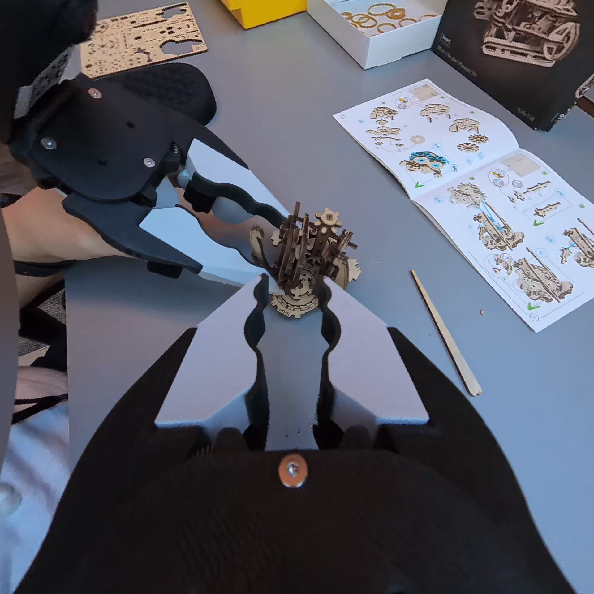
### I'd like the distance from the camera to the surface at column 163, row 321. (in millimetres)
Looks like 211 mm.

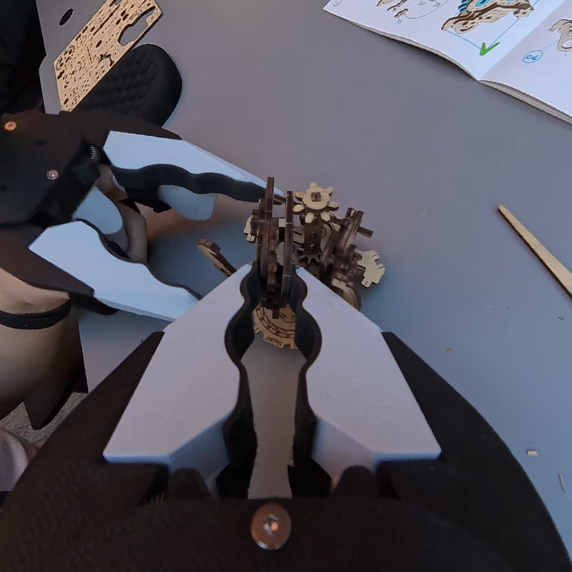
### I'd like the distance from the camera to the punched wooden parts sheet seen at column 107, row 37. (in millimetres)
Looks like 447 mm.

